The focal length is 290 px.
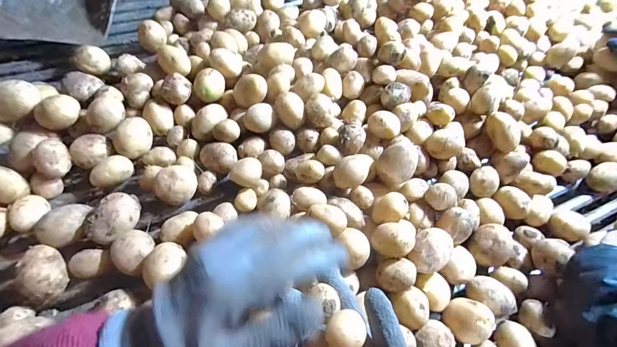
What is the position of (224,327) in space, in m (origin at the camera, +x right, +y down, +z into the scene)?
(-0.053, 0.097, 0.185)

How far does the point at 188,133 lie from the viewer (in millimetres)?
447

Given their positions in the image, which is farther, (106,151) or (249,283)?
(106,151)

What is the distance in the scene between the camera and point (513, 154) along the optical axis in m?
0.457

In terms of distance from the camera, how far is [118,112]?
40.8 cm

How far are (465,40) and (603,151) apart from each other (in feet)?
1.071

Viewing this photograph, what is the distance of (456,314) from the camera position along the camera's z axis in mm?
355

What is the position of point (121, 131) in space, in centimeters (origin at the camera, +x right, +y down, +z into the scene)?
(-25.7, -5.8, 40.5)

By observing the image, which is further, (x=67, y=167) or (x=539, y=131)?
(x=539, y=131)

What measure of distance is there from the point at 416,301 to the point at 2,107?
0.568 meters

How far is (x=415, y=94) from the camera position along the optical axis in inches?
19.68

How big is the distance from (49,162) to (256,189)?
0.259 meters

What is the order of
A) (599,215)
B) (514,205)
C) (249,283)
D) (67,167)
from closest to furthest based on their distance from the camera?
(249,283) → (67,167) → (514,205) → (599,215)

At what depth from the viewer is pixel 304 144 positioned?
0.450 metres

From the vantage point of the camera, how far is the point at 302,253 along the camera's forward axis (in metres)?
0.205

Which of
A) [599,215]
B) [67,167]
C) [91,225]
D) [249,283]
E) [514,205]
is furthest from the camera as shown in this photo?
[599,215]

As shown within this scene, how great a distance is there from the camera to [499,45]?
60.8 cm

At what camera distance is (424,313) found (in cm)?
33.7

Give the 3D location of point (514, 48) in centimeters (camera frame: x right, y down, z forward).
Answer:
(41.9, -25.4, 59.9)

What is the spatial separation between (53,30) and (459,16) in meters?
0.791

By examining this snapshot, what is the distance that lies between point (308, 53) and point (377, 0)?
0.272 m

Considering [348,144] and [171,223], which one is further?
[348,144]

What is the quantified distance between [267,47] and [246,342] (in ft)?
1.399
